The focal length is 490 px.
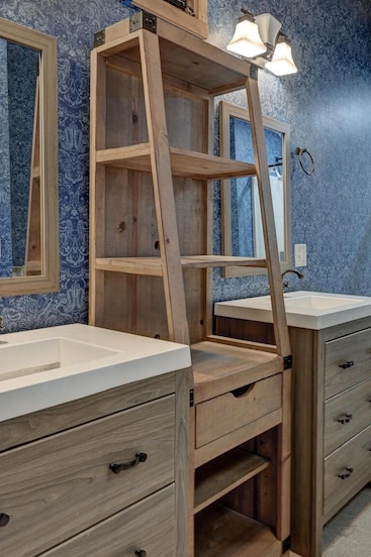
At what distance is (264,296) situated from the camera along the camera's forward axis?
235cm

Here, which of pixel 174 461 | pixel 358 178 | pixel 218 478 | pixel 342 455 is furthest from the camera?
pixel 358 178

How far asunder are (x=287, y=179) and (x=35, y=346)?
1651mm

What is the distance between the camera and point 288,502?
1.81m

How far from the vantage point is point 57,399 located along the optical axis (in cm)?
94

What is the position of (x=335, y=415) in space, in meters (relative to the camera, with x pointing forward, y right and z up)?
(1.94, 0.57, -0.52)

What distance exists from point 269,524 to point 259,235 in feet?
3.87

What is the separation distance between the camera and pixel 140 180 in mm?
1688

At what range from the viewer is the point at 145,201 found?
171 cm

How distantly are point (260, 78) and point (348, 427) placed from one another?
1.60m

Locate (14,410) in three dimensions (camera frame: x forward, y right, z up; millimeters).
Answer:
(871, -298, -228)

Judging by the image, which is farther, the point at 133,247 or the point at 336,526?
the point at 336,526

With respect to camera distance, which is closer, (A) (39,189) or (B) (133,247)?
(A) (39,189)

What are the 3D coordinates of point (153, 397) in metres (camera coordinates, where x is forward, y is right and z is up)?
(1.16, -0.08, -0.27)

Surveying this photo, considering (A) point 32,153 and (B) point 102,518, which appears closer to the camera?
(B) point 102,518

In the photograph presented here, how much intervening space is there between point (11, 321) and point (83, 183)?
1.58ft

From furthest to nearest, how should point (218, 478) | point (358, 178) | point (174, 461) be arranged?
point (358, 178) > point (218, 478) > point (174, 461)

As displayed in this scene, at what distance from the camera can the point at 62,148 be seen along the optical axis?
1.48m

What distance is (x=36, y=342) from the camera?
1.30 meters

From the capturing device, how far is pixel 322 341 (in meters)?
1.80

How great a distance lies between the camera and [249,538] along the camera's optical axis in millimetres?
1803

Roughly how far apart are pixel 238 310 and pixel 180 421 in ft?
2.69

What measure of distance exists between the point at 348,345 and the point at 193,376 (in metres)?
0.82
